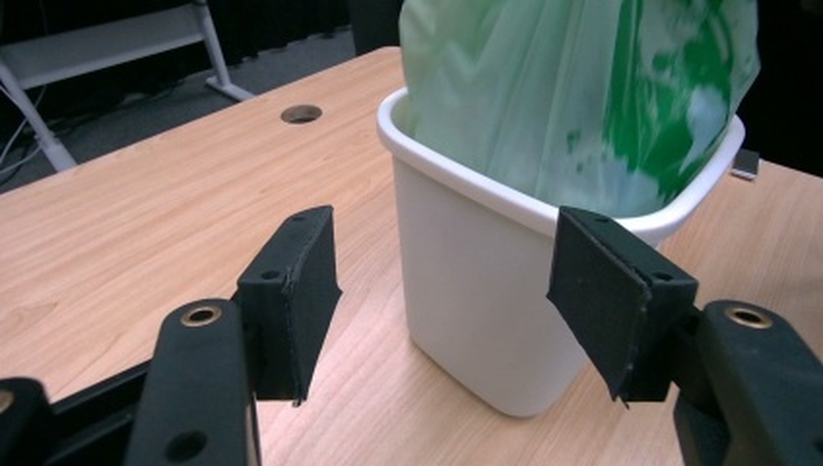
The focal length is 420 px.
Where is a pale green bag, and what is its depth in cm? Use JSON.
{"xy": [575, 94], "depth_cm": 14.6}
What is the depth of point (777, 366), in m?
0.057
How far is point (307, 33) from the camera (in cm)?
243.9
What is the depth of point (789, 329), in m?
0.064
